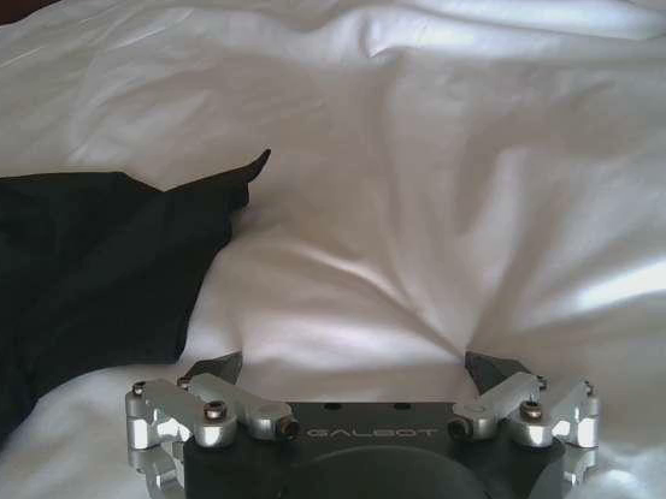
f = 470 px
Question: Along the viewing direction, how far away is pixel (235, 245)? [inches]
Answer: Close to 10.8 inches.

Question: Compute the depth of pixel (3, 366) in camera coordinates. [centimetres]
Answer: It's about 23.8 centimetres away.

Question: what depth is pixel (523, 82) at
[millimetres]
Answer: The camera is 304 millimetres from pixel (523, 82).

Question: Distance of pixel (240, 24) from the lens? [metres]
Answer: Roughly 0.537 metres from the viewpoint.

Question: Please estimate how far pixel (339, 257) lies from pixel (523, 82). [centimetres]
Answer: ~17.6 centimetres

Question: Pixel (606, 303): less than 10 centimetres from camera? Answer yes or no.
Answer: No.

